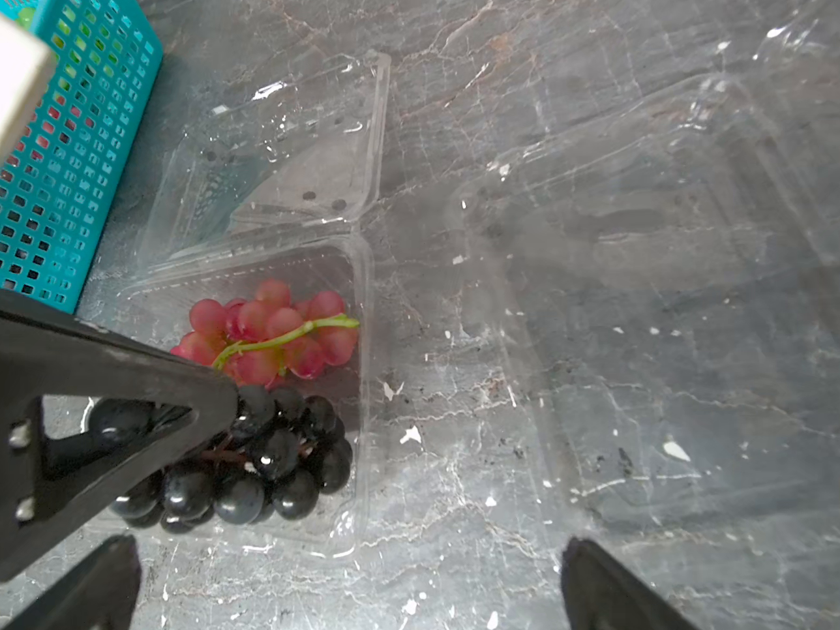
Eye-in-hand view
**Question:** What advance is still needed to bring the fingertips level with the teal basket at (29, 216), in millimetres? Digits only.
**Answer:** 238

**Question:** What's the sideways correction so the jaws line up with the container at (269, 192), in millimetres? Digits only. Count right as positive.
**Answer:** -64

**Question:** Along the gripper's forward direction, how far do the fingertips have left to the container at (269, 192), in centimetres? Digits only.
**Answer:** 24.4

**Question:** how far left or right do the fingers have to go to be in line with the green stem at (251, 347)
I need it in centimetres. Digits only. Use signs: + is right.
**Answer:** -4.9

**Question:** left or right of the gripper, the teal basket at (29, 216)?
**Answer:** left

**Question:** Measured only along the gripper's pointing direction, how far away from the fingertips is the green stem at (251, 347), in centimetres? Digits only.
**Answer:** 10.9

